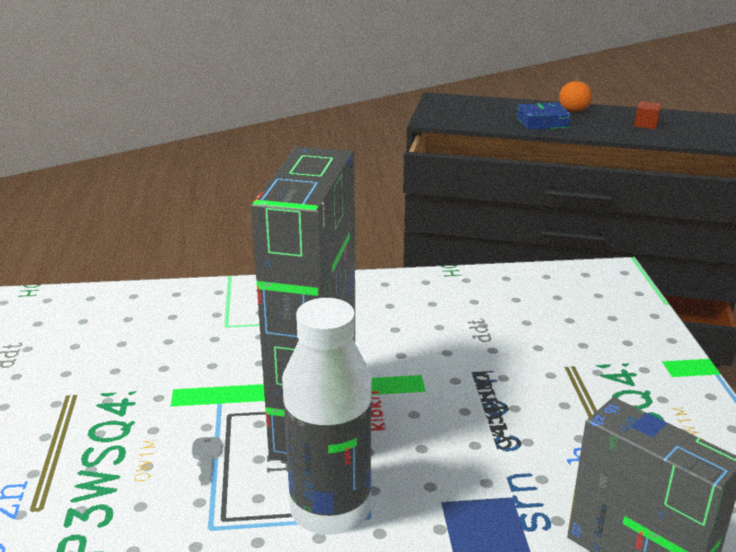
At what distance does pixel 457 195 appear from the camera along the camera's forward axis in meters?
1.633

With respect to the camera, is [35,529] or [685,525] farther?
[35,529]

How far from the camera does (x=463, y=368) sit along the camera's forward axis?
65.4 cm

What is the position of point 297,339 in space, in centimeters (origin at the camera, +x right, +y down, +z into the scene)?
(-4.1, 3.7, 51.6)

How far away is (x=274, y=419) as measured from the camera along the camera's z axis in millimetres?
550

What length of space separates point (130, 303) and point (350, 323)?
1.077 ft

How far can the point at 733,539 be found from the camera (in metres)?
0.511

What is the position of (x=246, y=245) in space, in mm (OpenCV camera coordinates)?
(-310, -78, 2267)

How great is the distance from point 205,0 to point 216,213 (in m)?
0.754

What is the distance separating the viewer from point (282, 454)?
0.563 metres

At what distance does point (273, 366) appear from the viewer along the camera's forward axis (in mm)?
529

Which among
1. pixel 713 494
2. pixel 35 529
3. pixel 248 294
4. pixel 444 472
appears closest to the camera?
pixel 713 494

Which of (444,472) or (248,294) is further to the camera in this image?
(248,294)

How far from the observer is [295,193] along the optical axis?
0.490 meters

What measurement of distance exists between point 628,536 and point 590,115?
1.392 m

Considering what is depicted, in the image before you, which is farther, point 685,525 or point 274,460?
point 274,460

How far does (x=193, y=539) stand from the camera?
51.0cm

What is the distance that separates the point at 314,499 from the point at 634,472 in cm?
17.4

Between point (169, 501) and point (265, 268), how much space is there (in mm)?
158

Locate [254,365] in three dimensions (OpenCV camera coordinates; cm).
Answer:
(-8.4, 6.6, 65.6)

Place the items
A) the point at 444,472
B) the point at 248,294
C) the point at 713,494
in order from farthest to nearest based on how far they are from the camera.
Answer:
the point at 248,294 > the point at 444,472 > the point at 713,494

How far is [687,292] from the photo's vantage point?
1.677 metres

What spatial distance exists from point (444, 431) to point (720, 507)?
199mm
